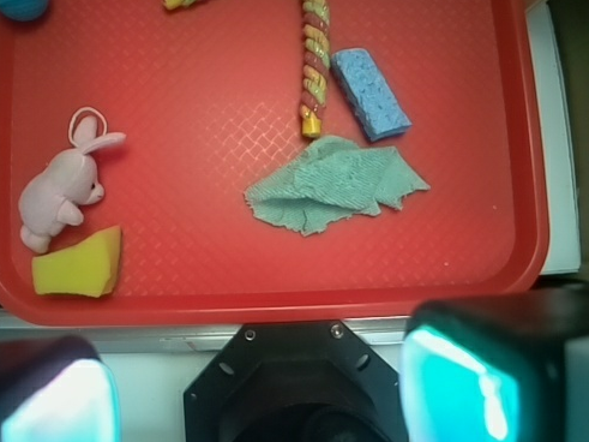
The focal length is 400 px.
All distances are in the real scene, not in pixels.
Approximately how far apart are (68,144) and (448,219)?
277 millimetres

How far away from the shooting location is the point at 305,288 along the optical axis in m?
0.28

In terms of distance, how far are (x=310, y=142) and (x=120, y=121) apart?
13.6cm

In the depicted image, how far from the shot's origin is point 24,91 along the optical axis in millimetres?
266

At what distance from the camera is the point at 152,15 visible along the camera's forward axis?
279mm

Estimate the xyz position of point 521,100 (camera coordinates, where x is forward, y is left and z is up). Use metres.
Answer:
(0.294, -0.167, 0.089)

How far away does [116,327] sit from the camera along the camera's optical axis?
10.39 inches

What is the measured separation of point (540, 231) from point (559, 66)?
0.14 m

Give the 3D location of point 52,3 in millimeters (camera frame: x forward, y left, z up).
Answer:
(272, 182, 165)

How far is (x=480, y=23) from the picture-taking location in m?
0.30

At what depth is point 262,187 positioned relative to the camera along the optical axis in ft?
0.90

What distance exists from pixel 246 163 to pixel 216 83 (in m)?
0.06

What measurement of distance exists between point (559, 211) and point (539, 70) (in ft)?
0.36

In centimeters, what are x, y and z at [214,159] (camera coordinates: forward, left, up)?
(27.7, 5.6, 4.4)

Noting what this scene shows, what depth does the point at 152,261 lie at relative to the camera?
267 millimetres

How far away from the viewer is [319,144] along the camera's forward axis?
0.27 meters

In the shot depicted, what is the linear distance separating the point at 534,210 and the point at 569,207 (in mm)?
44

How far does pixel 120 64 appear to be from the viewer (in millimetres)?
274
